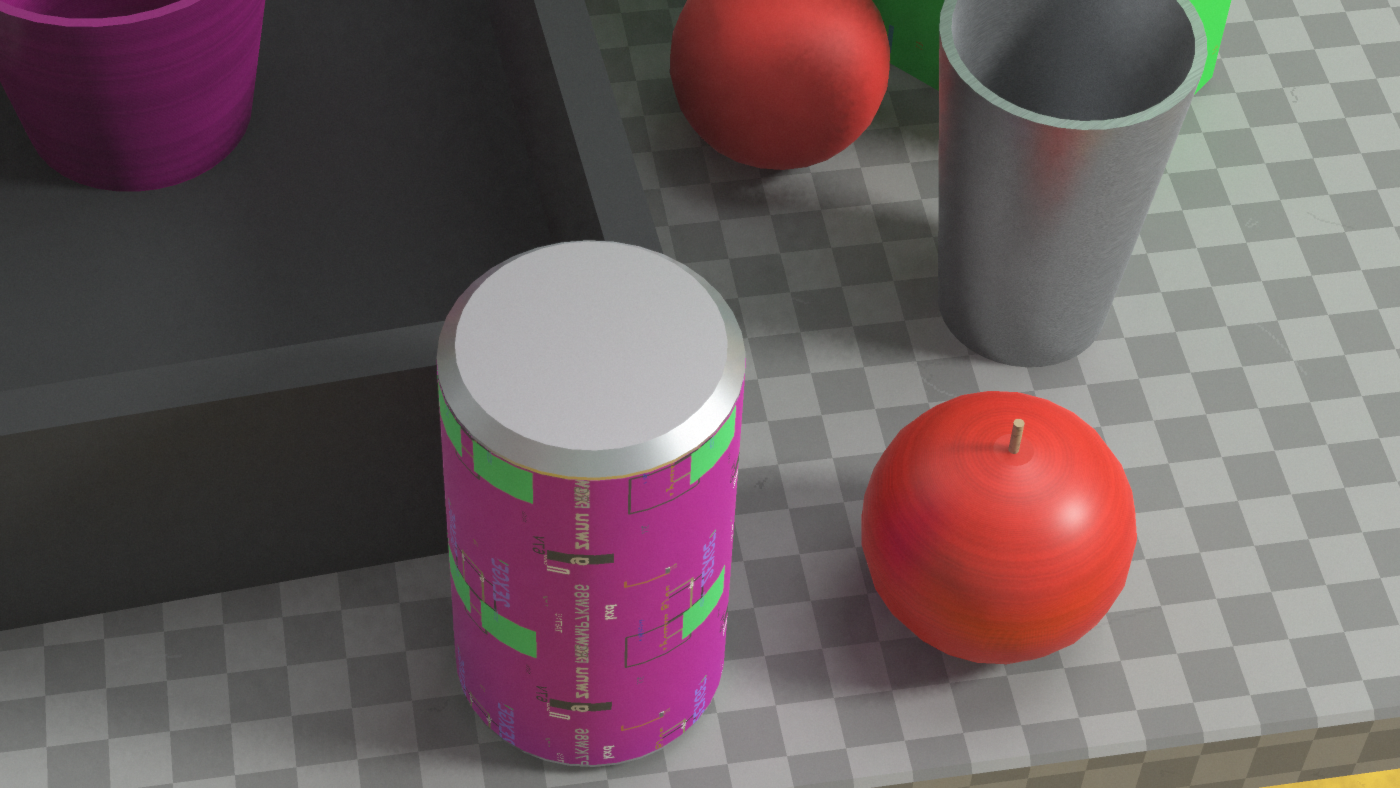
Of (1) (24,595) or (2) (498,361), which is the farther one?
(1) (24,595)

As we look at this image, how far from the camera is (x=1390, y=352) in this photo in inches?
29.39

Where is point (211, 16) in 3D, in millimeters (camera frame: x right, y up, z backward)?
(-128, 99, -713)

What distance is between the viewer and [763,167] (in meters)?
0.766

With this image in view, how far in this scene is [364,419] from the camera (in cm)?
64.4

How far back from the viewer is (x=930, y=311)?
0.750 metres

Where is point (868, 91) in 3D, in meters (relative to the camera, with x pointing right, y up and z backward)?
(0.047, 0.084, -0.753)

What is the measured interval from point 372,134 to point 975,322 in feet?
0.603

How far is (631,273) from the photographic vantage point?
1.943 ft

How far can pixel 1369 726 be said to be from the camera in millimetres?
675

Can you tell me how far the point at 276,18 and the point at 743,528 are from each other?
0.748 ft

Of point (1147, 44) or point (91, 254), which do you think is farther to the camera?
point (91, 254)

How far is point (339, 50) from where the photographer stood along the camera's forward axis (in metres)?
0.802

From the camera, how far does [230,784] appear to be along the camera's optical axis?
649 millimetres

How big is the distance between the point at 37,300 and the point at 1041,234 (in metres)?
0.271

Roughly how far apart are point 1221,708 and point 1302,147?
199mm
